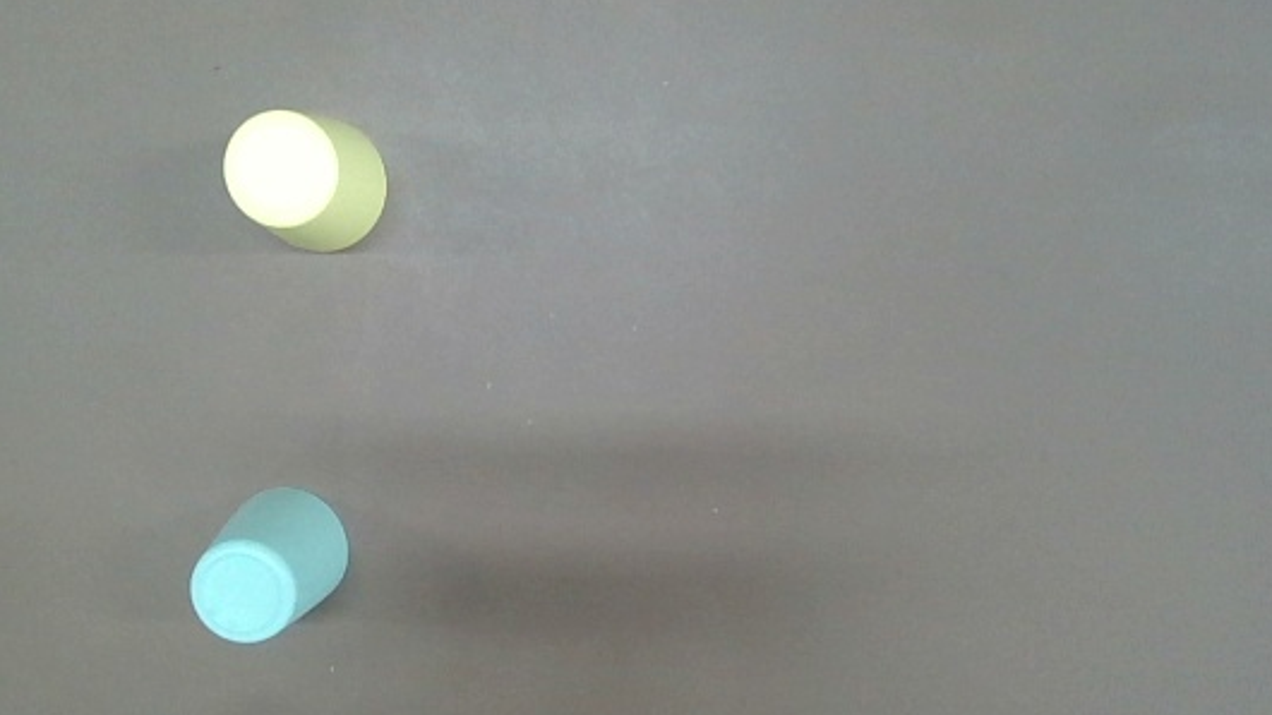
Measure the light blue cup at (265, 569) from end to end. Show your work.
Physical size ≈ 9.8 cm
Opposite edges: (209, 626), (329, 506)
Size in the image = √((329 − 209)² + (626 − 506)²) = 170 px
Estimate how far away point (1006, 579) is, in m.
0.562
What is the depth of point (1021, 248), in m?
0.534
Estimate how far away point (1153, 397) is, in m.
0.545
